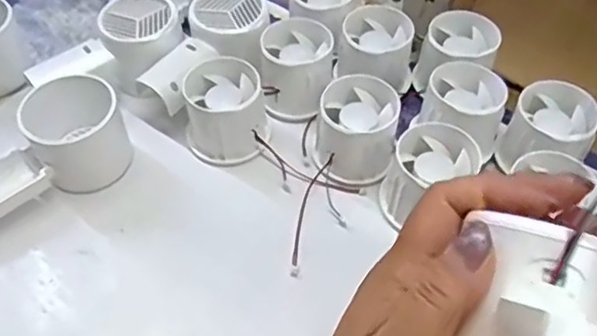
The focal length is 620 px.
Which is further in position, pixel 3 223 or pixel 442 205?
pixel 3 223

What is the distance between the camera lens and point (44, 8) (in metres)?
0.52

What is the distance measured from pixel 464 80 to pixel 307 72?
0.11 metres

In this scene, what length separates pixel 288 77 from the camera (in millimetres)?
424

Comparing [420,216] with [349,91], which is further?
[349,91]

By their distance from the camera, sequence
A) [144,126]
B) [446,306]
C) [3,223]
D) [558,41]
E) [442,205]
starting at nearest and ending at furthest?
[446,306] → [442,205] → [3,223] → [144,126] → [558,41]

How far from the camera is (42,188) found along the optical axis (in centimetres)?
39.5

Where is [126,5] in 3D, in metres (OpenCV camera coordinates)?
(-0.127, -0.120, 0.456)

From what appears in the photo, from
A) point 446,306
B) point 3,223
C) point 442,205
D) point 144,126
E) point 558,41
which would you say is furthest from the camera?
point 558,41

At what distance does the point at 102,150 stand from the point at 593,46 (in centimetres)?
39.7

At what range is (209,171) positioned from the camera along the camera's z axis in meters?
0.42

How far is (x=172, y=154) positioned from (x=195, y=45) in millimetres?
78

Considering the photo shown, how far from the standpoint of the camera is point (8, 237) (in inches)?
15.45

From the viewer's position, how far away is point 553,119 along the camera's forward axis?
401 mm

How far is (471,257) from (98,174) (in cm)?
27.8

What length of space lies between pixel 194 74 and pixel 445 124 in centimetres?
16.7

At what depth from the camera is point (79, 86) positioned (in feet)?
1.34

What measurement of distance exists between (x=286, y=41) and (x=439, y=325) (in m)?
0.28

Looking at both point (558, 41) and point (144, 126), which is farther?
point (558, 41)

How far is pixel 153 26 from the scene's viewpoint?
436mm

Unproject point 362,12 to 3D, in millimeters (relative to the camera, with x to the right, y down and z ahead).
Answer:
(47, -114, 454)

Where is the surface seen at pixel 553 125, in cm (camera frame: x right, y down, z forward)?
(16.5, -2.8, 39.7)

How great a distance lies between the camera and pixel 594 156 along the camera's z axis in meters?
0.43
